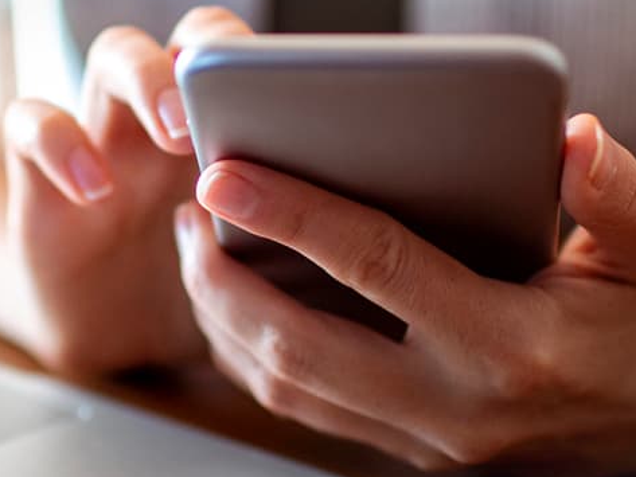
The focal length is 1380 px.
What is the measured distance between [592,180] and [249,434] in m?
0.12

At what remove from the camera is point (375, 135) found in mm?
258

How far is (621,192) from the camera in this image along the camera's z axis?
0.28 metres

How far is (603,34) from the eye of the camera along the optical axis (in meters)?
0.54

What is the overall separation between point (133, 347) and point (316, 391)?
9 centimetres

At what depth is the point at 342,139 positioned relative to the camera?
26cm

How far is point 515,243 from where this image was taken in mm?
292

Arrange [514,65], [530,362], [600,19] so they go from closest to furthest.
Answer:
[514,65], [530,362], [600,19]

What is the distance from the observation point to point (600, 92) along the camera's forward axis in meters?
0.53

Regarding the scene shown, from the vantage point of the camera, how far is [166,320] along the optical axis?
15.2 inches

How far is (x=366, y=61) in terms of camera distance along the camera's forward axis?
0.24 m

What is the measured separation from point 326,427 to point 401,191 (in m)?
0.08

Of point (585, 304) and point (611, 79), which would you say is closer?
point (585, 304)

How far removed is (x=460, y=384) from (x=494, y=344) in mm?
14

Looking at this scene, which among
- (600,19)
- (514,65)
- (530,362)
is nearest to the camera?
(514,65)

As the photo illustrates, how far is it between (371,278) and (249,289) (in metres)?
0.04

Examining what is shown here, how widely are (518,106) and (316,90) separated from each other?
0.12 ft

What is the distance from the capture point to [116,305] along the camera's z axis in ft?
1.25

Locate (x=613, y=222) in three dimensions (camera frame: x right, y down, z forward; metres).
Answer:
(0.06, 0.00, 0.29)

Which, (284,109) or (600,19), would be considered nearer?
(284,109)

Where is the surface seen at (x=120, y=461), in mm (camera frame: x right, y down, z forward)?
(-46, 51, 319)

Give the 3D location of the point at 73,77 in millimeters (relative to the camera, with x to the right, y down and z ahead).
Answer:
(-69, -46, 384)
